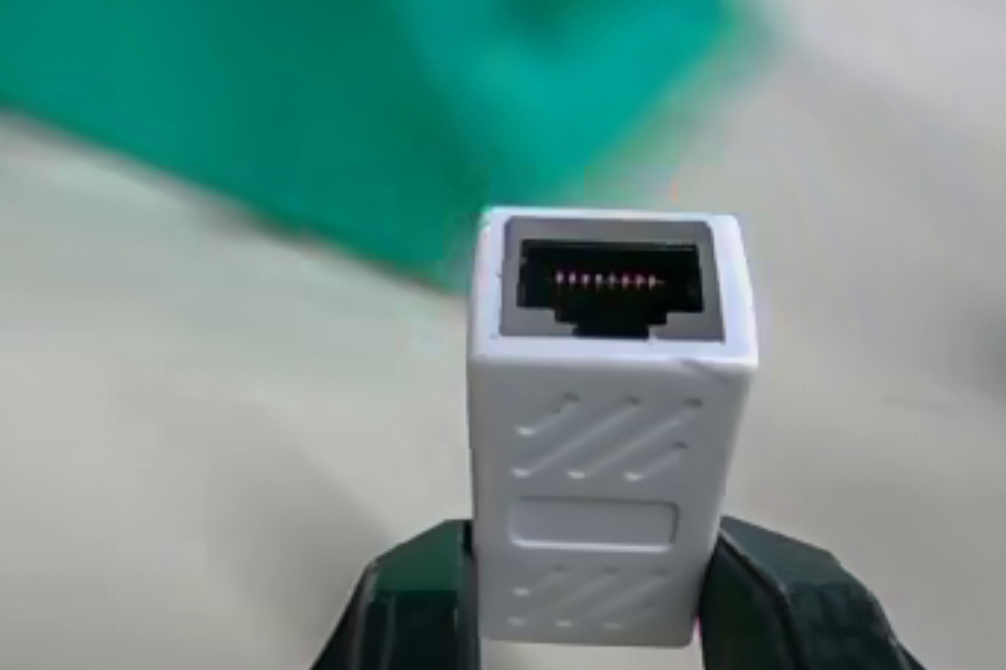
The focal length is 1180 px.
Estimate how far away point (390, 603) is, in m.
0.085
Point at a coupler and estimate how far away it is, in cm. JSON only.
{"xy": [612, 426], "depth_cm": 8.9}
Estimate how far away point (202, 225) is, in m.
0.221
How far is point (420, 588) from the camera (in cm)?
8.7
